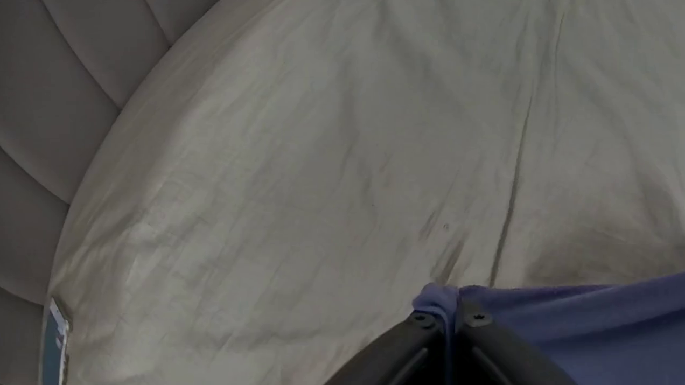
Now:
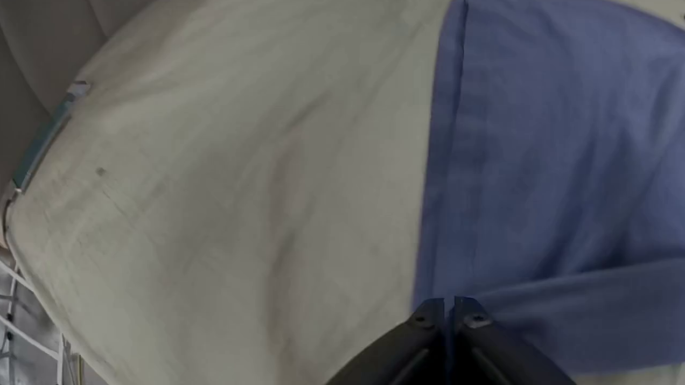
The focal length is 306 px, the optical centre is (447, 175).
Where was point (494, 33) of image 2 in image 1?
hidden
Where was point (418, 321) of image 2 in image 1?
on the gripper
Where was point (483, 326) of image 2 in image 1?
on the gripper
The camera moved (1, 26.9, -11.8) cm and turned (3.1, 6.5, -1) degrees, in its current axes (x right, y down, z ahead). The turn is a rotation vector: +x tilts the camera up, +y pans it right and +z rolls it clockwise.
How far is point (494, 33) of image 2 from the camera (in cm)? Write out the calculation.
Match in image 1: hidden, so can't triangulate
Estimated depth ≈ 26.1 cm
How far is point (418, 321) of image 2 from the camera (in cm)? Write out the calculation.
Match in image 1: it moves with the camera, so can't triangulate
Estimated depth ≈ 9.0 cm
